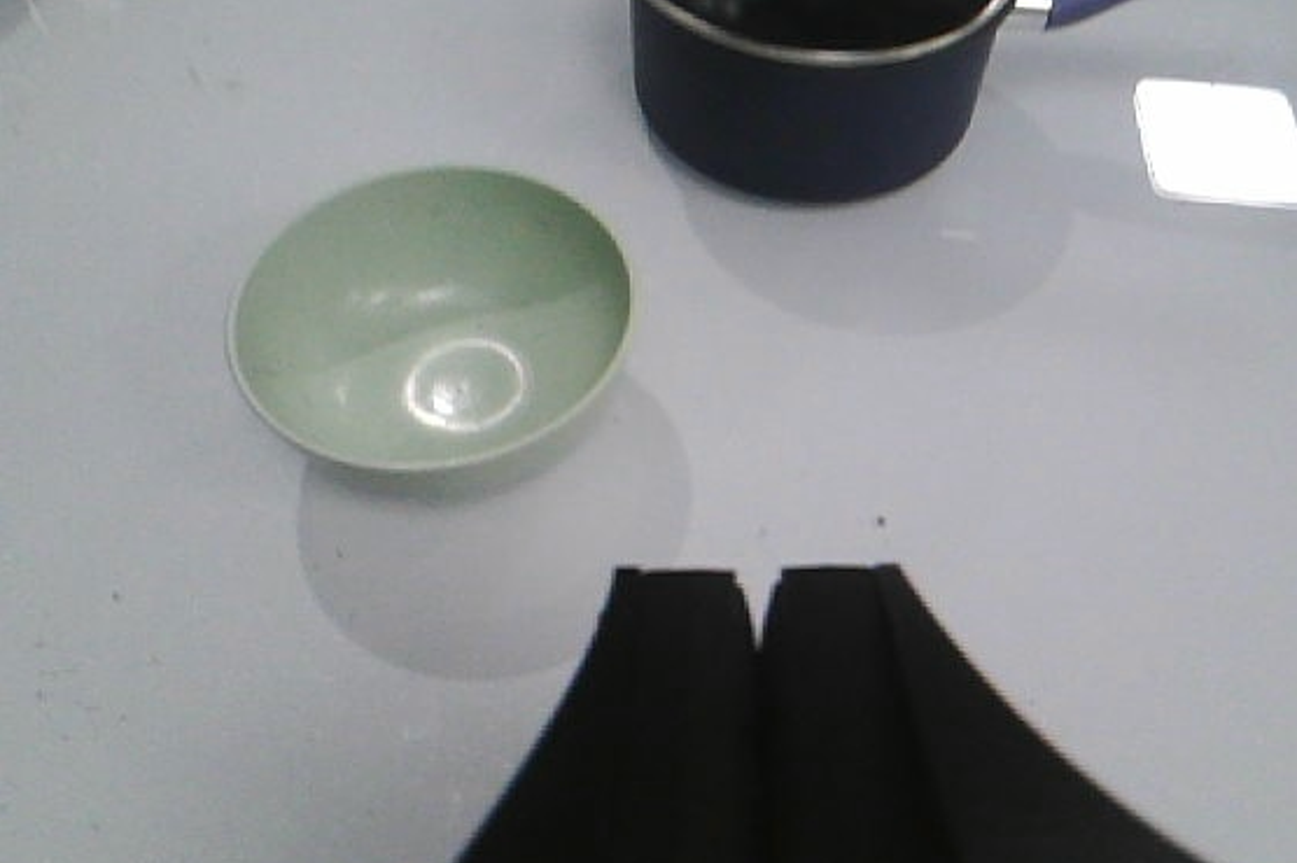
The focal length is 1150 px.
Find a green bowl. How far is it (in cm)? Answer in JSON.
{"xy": [435, 323], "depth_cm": 45.9}
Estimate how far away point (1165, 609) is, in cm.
40.1
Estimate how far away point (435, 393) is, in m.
0.439
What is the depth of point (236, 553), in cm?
39.3
